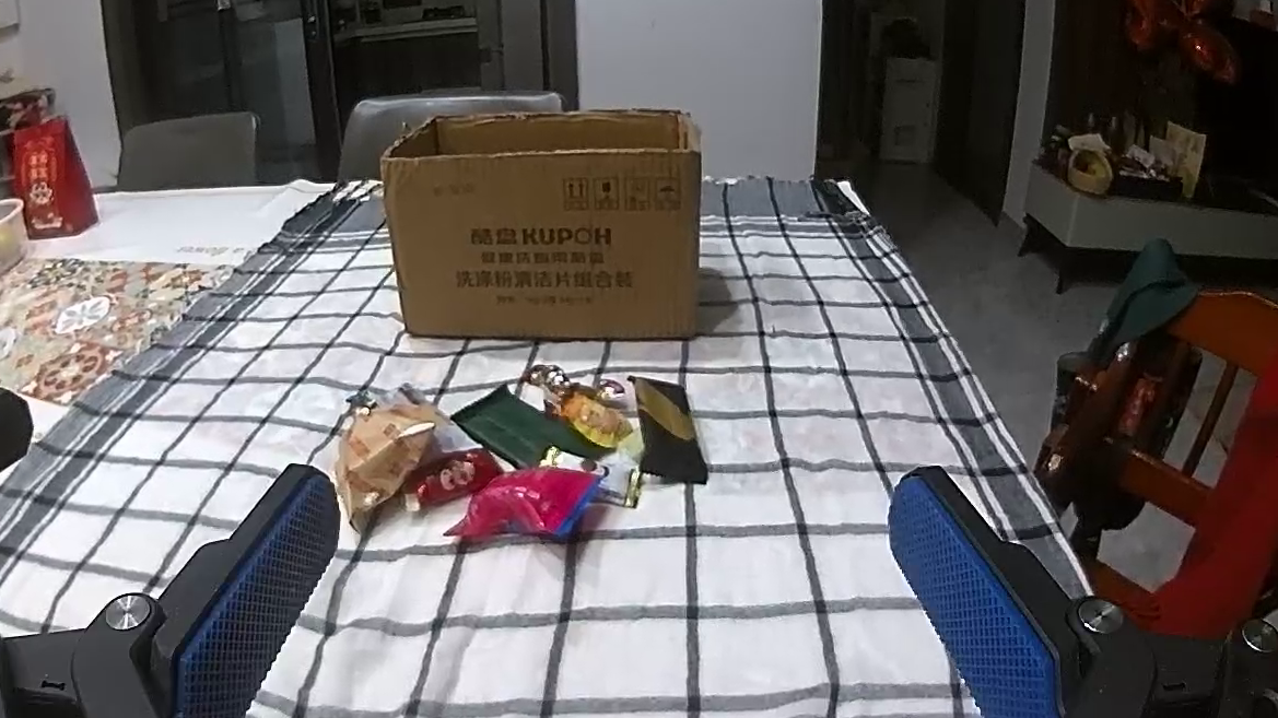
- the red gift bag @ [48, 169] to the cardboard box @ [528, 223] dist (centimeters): 89.0
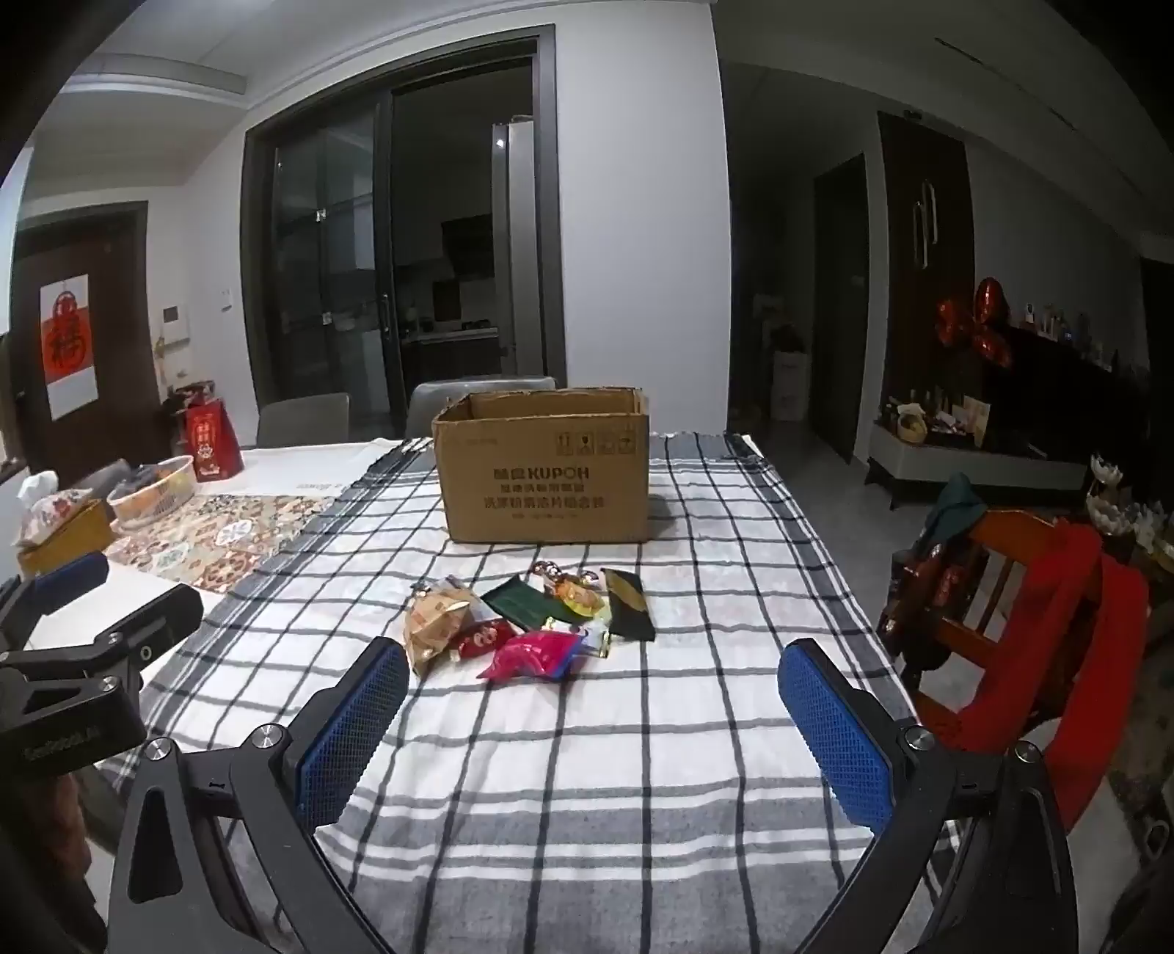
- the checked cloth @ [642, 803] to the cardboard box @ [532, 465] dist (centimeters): 34.2
